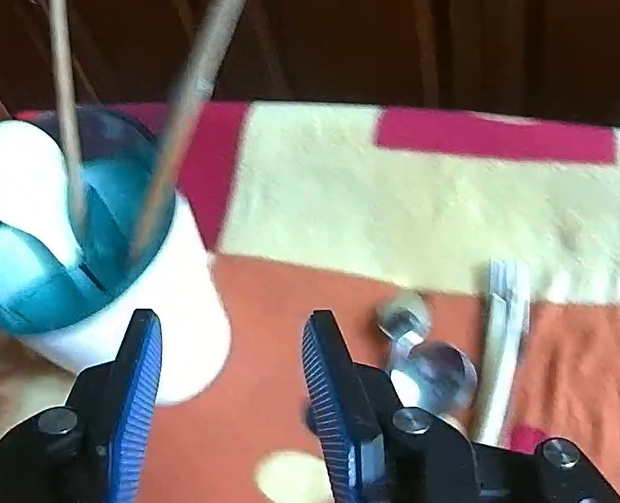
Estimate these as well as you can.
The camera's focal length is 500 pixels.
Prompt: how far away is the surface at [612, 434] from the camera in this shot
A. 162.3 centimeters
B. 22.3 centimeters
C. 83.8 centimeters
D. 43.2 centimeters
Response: B.

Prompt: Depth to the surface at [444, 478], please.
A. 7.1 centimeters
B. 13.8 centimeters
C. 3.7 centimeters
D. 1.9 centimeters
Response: A.

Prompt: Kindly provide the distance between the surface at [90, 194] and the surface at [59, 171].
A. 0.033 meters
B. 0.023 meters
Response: B.

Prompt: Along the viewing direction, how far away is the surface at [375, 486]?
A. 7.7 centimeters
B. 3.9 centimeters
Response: A.

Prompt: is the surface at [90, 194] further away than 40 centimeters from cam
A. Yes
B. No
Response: B.

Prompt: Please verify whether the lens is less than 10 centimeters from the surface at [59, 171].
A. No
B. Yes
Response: A.

